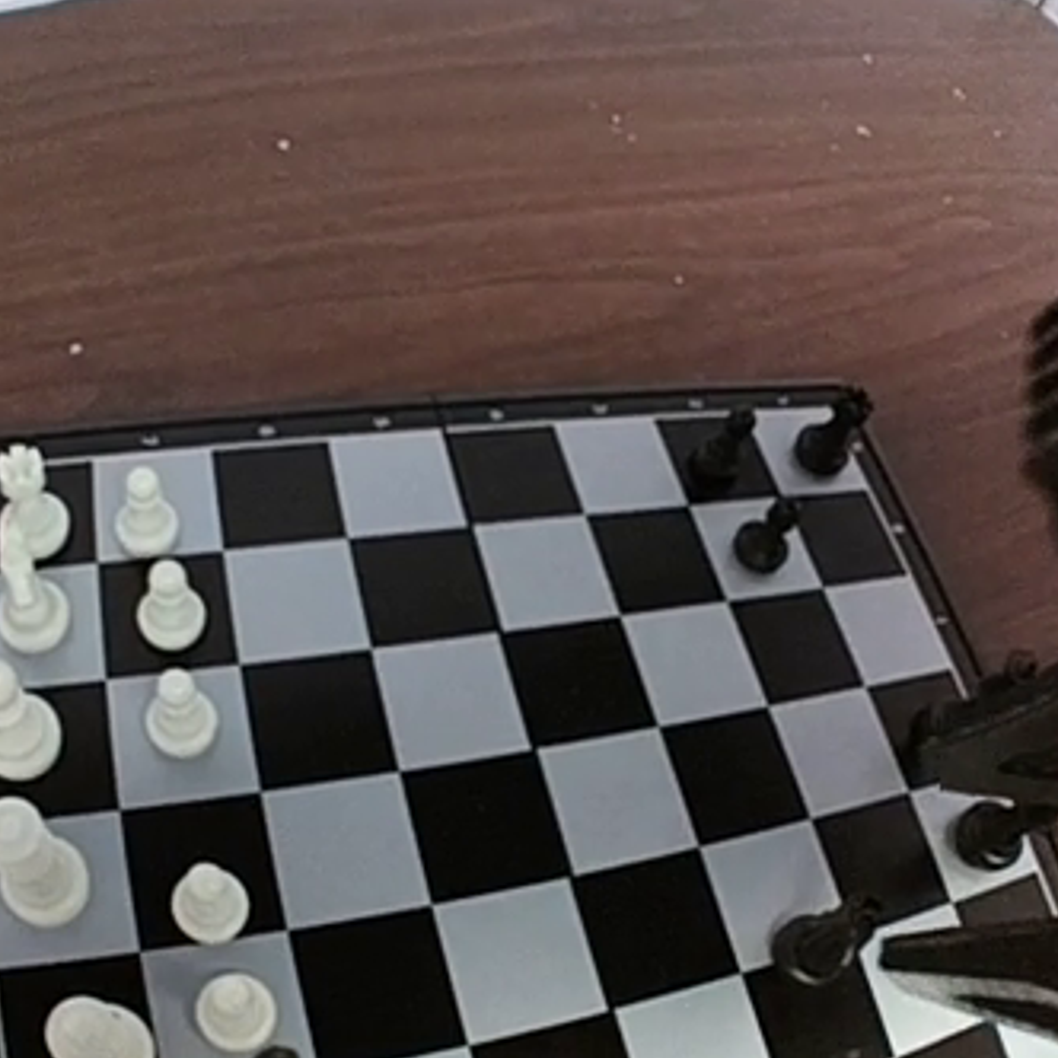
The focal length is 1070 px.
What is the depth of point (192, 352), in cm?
30.6
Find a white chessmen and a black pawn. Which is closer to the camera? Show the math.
White chessmen: at (46, 884), depth ≈ 19.0 cm
Black pawn: at (826, 441), depth ≈ 31.7 cm
Comparison: 19.0 < 31.7
Closer to the camera: white chessmen
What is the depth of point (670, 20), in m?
0.499
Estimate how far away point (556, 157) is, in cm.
40.4
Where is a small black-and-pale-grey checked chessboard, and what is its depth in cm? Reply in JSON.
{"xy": [527, 775], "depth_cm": 24.3}
